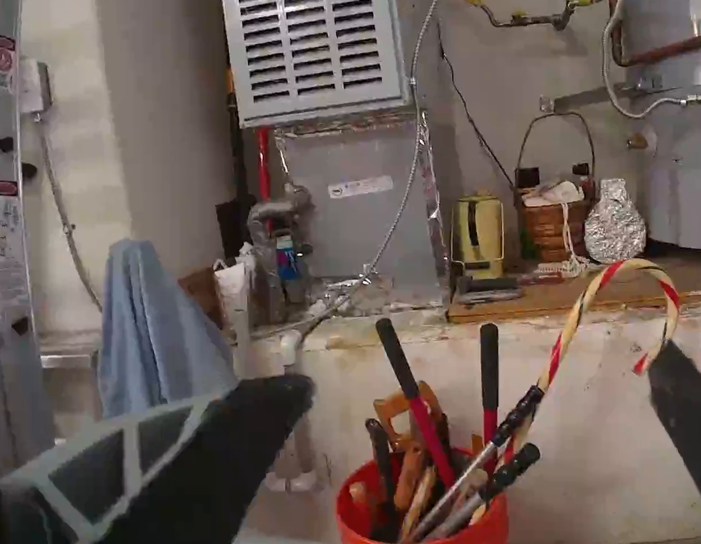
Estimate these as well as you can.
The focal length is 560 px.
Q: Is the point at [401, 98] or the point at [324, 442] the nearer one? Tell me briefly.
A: The point at [401, 98] sits closer.
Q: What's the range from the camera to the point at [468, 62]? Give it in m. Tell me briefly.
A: 1.68 m, roughly.
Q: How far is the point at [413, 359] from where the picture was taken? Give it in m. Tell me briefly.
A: Close to 1.17 m.
